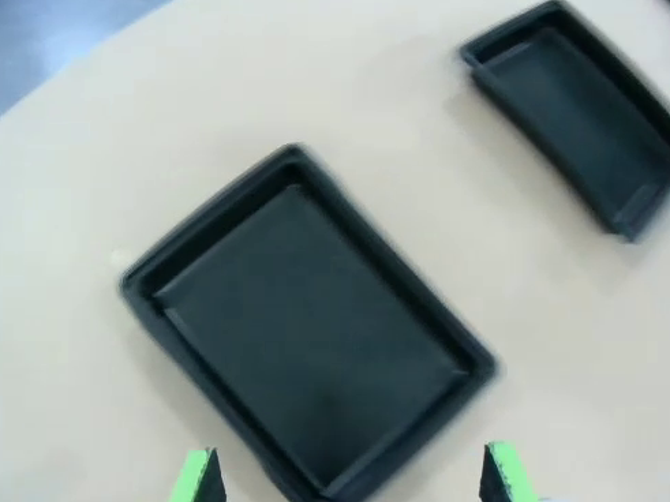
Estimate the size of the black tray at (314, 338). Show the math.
Real span ~ 18.5 cm
Opposite edges: (195, 213), (413, 452)
Apparent span = sqrt((413 - 195)**2 + (452 - 213)**2) = 323 px
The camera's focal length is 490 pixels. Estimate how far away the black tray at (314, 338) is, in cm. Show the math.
Distance = focal length * real span / apparent span = 490 * 18.5 / 323 = 28.1 cm
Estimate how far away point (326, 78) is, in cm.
33.6
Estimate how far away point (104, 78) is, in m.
0.33
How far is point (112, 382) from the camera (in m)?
0.28
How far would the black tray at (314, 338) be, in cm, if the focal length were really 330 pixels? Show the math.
Distance = focal length * real span / apparent span = 330 * 18.5 / 323 = 18.9 cm
